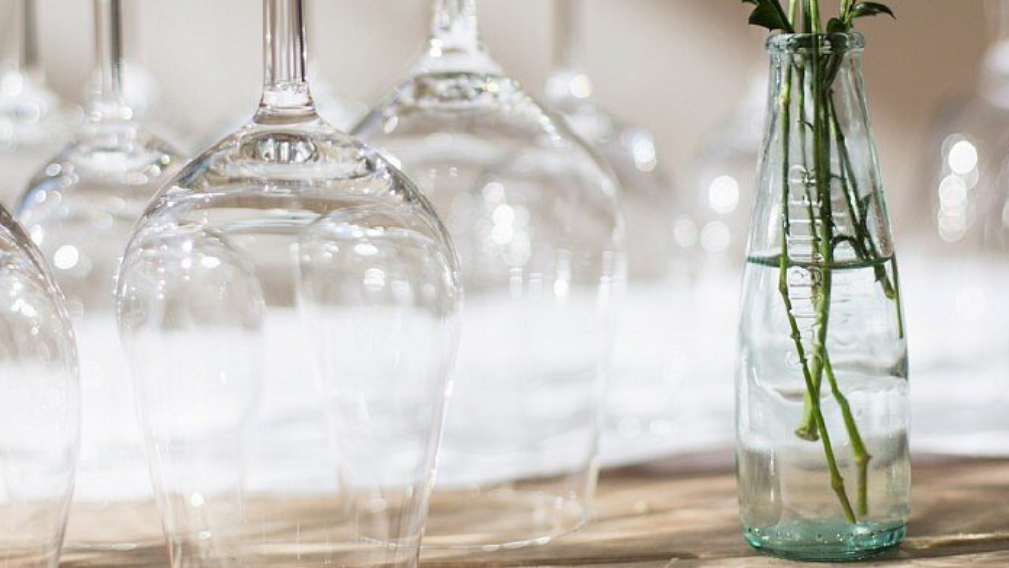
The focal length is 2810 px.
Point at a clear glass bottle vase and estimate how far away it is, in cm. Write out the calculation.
Pixel: (818, 320)
Edge pixels: (818, 38), (823, 555)
Size in pixels = sqrt((823 - 818)**2 + (555 - 38)**2) = 517 px
Real size ~ 12.8 cm
Depth = focal length * real size / size in pixels = 2810 * 12.8 / 517 = 69.6 cm
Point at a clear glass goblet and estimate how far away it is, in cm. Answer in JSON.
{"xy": [505, 202], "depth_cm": 74.3}
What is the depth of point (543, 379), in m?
0.753
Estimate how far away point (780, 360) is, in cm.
69.2
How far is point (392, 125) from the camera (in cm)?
73.4
